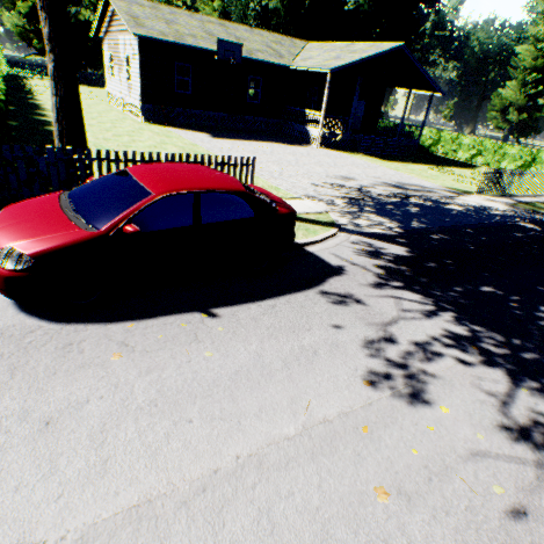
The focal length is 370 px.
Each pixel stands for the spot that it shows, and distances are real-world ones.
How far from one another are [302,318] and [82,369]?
3.10 metres

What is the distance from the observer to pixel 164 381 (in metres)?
4.29

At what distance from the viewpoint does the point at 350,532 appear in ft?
9.54

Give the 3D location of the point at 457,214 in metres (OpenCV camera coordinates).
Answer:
(6.86, -2.10, 13.51)

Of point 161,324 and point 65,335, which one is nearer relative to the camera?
point 65,335

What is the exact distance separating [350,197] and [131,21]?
1764cm

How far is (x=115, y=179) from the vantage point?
6.19m

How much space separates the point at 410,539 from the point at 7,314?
5.44 m

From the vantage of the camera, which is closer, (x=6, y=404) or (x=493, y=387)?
(x=6, y=404)

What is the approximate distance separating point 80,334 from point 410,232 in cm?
901

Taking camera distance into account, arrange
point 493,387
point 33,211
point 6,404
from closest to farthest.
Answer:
1. point 6,404
2. point 493,387
3. point 33,211

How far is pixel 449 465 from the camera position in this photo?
3606 mm

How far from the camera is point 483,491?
337cm

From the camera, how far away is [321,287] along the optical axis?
6.97m

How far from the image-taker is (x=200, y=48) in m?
23.0

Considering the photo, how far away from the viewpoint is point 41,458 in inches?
129

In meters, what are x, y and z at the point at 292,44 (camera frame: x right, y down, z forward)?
(1.75, -17.69, 30.58)

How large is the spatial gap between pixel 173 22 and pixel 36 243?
81.7 feet

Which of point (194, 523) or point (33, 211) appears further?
point (33, 211)

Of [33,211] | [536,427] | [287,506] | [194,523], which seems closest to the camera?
[194,523]

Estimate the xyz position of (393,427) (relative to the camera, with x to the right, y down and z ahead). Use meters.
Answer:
(1.38, 1.76, 4.00)

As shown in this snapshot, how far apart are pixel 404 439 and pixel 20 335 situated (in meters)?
4.77

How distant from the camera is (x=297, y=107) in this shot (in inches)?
1146
